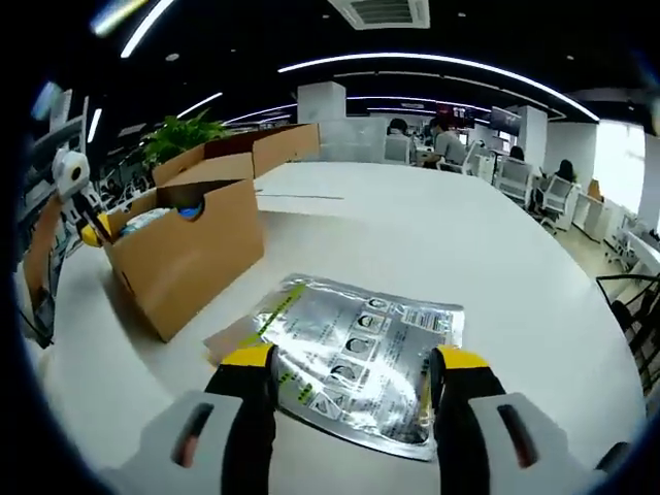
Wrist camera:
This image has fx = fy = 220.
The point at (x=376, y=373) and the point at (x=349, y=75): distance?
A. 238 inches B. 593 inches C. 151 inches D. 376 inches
A.
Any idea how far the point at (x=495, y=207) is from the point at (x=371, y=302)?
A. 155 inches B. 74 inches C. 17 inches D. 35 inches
C.
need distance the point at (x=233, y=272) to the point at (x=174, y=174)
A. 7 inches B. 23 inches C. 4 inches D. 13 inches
D.
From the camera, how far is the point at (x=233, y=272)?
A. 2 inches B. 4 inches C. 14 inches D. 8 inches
D.
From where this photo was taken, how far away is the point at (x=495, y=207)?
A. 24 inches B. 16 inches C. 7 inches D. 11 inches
B.
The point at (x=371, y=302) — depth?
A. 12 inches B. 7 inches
B.
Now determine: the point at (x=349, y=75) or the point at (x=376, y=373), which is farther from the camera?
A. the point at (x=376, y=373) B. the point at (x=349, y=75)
B.
